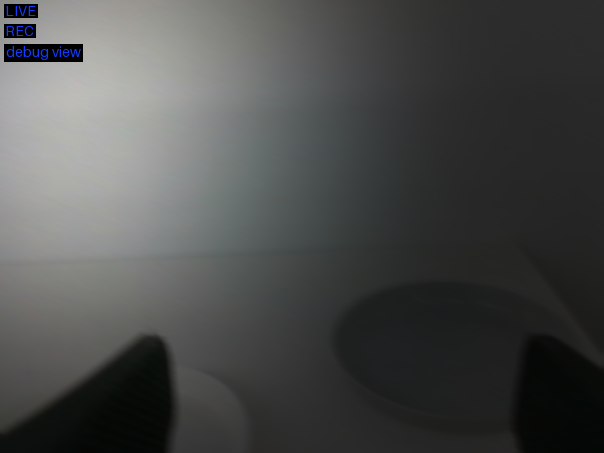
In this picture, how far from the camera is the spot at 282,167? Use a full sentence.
In this image, the depth of the spot at 282,167 is roughly 63.2 cm.

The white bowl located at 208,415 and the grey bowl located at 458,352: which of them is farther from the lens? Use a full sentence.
Between the grey bowl located at 458,352 and the white bowl located at 208,415, the one that lies farther from the camera is the grey bowl.

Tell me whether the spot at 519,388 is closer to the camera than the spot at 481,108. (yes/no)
yes

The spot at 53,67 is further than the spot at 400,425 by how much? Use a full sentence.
Subtracting the depth of the spot at 400,425 from that of the spot at 53,67 gives 20.5 cm.

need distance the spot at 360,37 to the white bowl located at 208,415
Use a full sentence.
The Euclidean distance from the spot at 360,37 to the white bowl located at 208,415 measures 39.3 cm.

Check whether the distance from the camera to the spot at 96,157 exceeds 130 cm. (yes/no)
no

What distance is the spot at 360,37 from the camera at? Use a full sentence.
The distance from the camera to the spot at 360,37 comes out to 58.1 cm.

